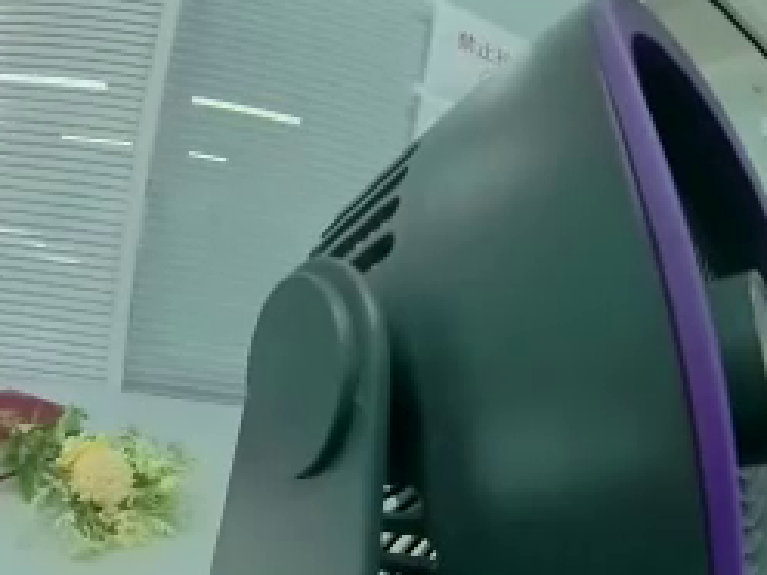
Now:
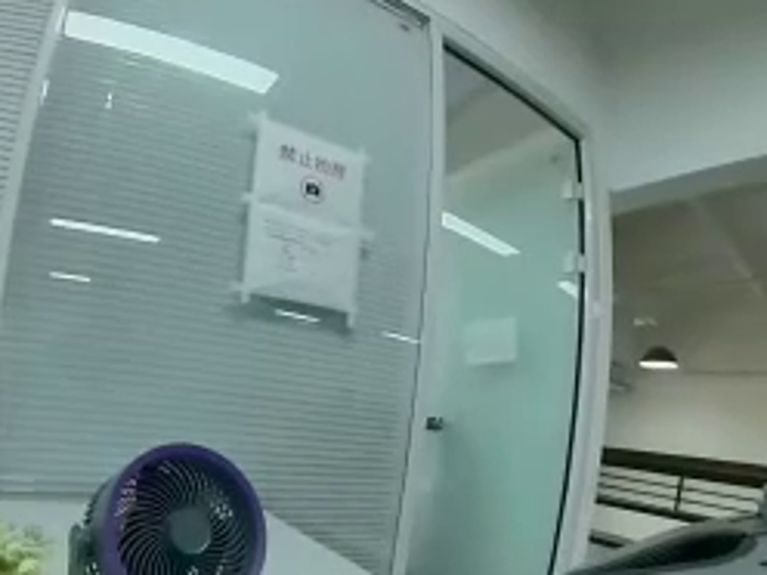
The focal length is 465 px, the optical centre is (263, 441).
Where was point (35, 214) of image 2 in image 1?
[183, 93]
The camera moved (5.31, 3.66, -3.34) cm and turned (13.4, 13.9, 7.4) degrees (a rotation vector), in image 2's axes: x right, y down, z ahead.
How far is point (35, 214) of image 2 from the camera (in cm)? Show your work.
Same point in image 1: (183, 93)
Lens distortion: too large to triangulate
Depth ~ 88.4 cm
